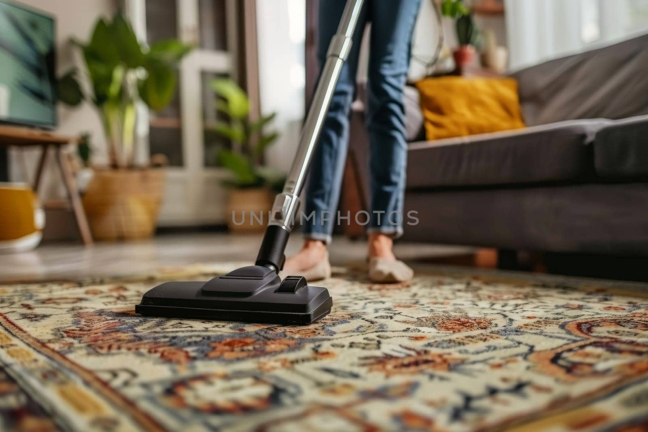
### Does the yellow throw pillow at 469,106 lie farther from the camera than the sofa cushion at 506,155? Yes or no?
Yes

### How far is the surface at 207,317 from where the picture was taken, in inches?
Somewhere near 76.3 inches.

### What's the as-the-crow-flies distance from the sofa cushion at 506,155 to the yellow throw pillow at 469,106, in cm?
The distance is about 73.5 centimeters.

